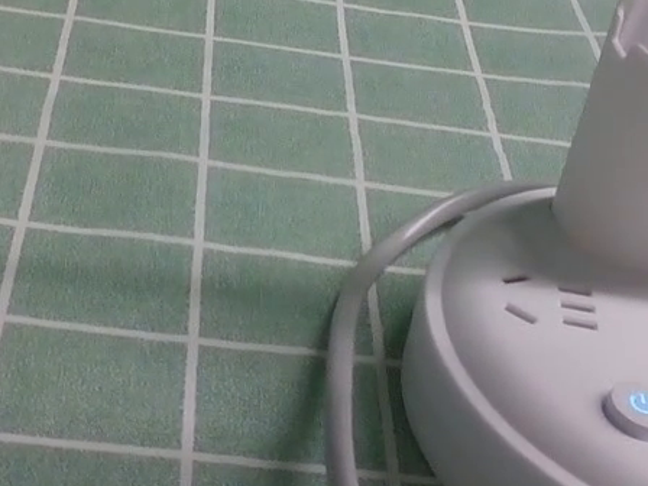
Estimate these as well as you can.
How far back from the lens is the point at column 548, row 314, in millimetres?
309 millimetres
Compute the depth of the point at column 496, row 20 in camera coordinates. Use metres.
0.51 metres
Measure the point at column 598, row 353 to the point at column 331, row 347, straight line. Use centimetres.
6 centimetres
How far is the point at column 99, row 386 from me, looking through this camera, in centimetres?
31 centimetres
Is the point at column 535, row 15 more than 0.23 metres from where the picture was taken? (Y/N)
Y
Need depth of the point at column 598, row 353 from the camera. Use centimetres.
30 centimetres
